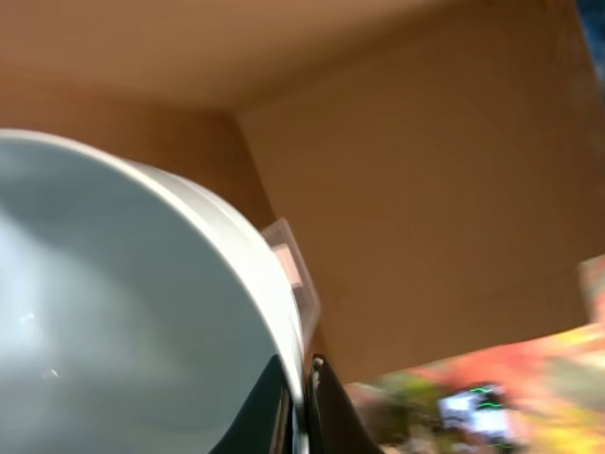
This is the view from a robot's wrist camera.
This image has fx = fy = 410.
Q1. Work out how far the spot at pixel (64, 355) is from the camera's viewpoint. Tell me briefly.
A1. The depth of the spot at pixel (64, 355) is 13.2 centimetres.

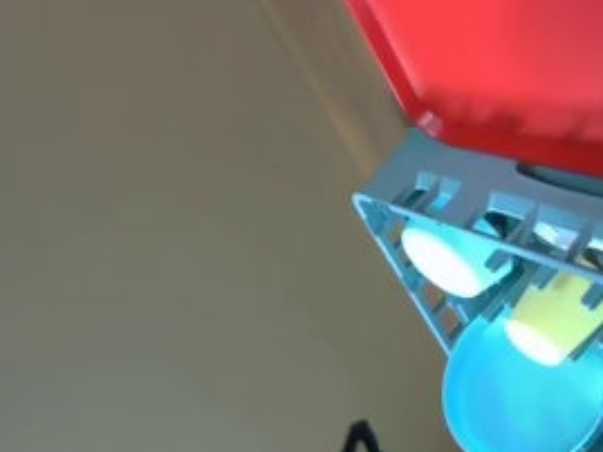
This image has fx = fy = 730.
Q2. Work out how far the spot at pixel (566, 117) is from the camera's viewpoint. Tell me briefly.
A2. The depth of the spot at pixel (566, 117) is 57.8 centimetres.

